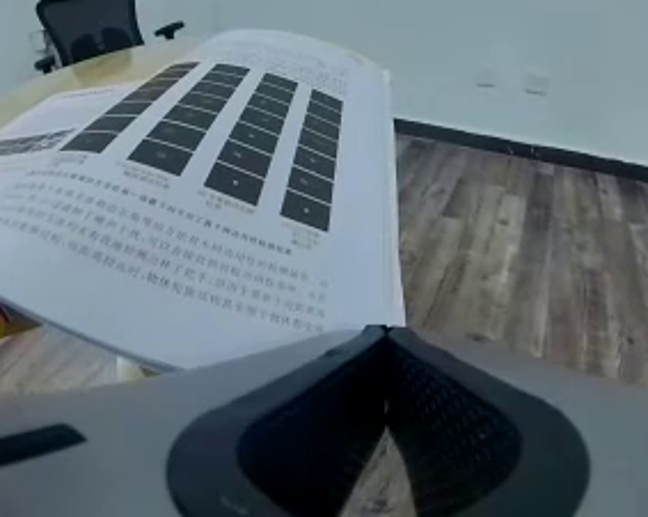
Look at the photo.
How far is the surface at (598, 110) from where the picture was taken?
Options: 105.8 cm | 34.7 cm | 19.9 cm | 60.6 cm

105.8 cm

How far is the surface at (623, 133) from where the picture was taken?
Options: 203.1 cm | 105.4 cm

105.4 cm

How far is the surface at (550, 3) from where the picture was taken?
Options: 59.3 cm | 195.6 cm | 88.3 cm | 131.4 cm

88.3 cm

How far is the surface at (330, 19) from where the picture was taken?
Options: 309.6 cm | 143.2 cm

143.2 cm

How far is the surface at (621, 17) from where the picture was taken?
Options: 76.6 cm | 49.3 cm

76.6 cm

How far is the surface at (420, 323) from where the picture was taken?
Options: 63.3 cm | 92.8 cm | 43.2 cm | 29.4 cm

92.8 cm

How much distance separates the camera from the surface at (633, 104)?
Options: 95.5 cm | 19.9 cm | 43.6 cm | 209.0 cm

95.5 cm

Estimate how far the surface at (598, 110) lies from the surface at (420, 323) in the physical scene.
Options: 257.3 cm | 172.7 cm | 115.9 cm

115.9 cm

